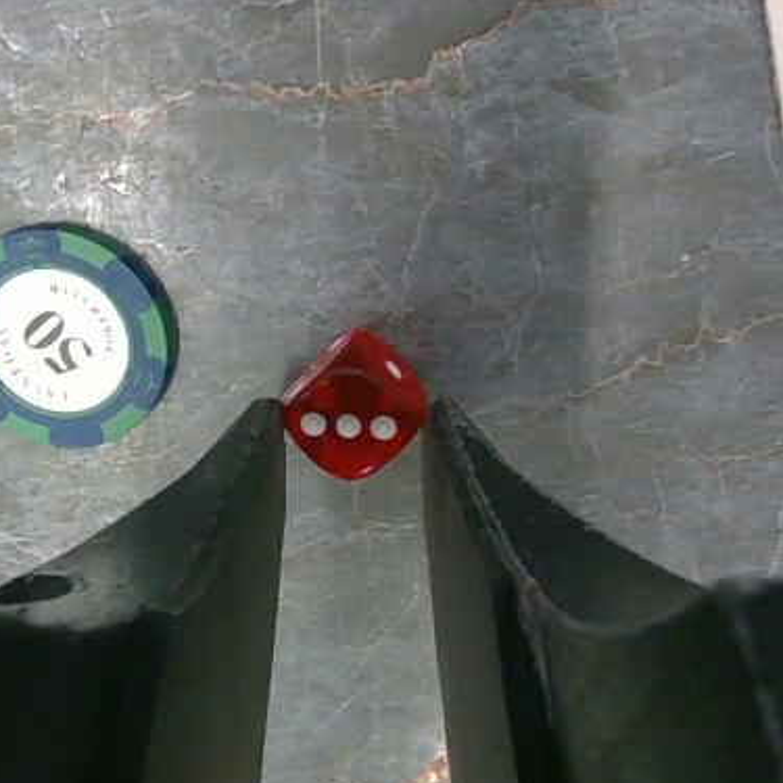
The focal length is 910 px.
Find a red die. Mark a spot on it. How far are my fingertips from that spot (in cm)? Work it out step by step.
Where the fingertips would meet: pixel (353, 416), depth ~ 15.0 cm
Red die: pixel (358, 399), depth ~ 14.3 cm
Forward = object depth - fingertip depth = 14.3 - 15.0 = -0.7 cm
Right of the fingertips ~ 0.1 cm
Down from the fingertips ~ -0.3 cm
Distance = sqrt(forward**2 + right**2 + down**2) = sqrt((-0.7)**2 + 0.1**2 + (-0.3)**2) = 0.8 cm
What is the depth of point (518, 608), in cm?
6.8
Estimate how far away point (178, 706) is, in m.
0.069
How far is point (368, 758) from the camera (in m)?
0.178
